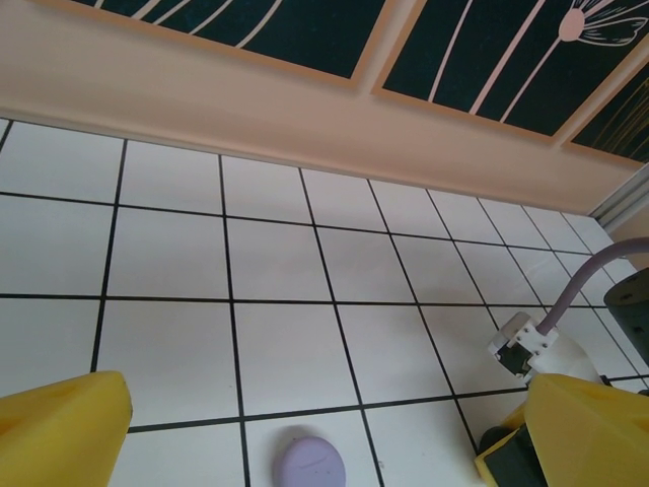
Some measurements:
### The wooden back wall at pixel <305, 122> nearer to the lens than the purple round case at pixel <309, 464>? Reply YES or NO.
NO

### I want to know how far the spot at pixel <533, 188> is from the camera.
694 millimetres

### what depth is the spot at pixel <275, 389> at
313 millimetres

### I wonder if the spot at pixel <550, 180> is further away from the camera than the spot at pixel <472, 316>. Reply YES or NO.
YES

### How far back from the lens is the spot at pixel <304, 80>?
457 millimetres

